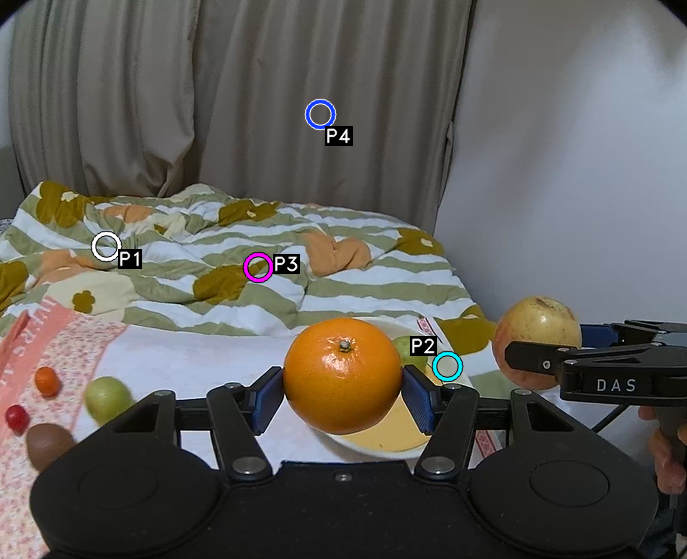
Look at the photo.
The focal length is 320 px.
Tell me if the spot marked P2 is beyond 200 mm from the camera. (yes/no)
Yes.

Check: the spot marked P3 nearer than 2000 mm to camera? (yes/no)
Yes.

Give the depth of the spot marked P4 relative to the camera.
1172 mm.

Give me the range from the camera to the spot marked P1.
784 mm.

